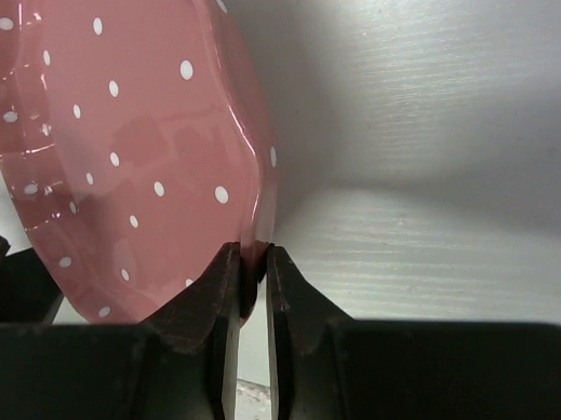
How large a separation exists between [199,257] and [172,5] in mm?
100

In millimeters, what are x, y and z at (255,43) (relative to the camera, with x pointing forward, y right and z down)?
(160, -10, -63)

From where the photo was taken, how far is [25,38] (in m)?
0.190

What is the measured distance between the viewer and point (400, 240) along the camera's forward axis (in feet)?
0.575

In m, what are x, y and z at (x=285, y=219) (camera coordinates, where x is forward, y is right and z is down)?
(0.195, 0.002, 0.004)

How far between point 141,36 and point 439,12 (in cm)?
10.4

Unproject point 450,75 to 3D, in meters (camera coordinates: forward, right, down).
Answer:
(0.138, 0.054, -0.043)

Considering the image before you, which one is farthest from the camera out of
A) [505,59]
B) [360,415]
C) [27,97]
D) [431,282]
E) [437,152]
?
[27,97]

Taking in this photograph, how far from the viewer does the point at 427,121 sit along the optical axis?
148 millimetres

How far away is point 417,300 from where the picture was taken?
0.186 meters

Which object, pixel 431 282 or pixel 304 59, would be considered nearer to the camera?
pixel 304 59

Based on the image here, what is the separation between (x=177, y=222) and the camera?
0.181 metres

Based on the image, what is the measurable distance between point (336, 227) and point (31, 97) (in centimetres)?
16.1

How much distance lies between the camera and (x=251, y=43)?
0.526ft

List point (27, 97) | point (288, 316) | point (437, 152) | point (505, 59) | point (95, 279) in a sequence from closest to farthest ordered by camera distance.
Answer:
point (288, 316) < point (505, 59) < point (437, 152) < point (27, 97) < point (95, 279)

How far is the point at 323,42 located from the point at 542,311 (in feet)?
0.417

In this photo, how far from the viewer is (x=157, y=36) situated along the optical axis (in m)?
0.151

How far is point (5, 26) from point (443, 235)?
0.214m

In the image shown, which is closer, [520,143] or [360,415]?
[360,415]

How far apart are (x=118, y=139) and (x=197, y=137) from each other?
4.5 centimetres

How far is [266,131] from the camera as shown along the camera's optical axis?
14.4cm

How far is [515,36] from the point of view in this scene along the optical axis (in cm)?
12.5

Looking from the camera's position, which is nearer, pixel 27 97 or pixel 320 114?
pixel 320 114
